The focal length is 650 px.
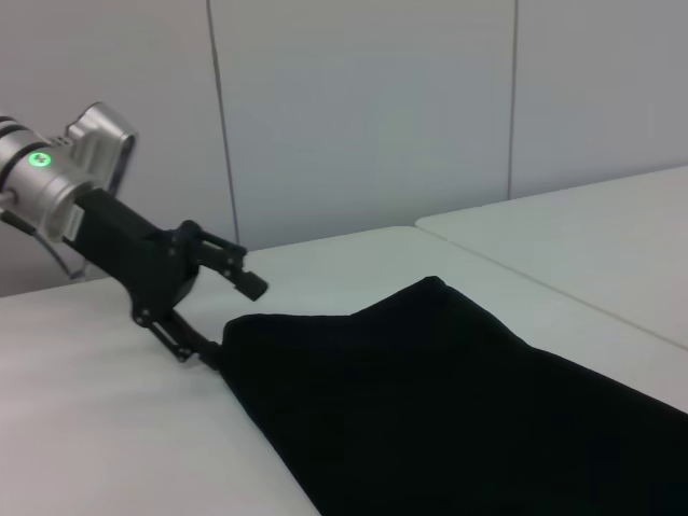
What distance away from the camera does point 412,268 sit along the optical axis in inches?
26.82

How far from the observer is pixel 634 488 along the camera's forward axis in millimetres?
340

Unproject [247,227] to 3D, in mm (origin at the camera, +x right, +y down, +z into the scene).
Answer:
(-120, -38, 811)

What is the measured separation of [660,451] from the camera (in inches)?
14.51

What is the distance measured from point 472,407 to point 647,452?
103 mm

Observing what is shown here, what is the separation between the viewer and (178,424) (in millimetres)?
428

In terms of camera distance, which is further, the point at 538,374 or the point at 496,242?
the point at 496,242

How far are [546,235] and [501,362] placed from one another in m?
0.325

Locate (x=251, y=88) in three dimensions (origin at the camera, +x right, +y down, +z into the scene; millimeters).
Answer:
(-107, -197, 764)

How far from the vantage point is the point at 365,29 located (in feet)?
2.591

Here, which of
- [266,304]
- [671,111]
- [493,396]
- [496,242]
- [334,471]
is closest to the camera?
[334,471]

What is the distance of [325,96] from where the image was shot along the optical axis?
0.797 m

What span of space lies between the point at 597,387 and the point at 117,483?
0.307 metres

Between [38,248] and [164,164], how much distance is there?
167 millimetres

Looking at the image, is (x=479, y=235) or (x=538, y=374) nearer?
(x=538, y=374)

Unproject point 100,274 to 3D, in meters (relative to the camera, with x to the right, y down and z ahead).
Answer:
(-0.281, 0.019, 0.763)

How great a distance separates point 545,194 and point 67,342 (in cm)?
66.5

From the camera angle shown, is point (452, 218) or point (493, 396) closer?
point (493, 396)

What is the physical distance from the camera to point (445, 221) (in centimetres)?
83.9

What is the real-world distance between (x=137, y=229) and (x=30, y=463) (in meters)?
0.163

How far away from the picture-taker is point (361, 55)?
79.7cm

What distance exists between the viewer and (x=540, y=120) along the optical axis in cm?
91.7

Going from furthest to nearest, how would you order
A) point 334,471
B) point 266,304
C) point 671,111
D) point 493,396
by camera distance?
point 671,111 → point 266,304 → point 493,396 → point 334,471
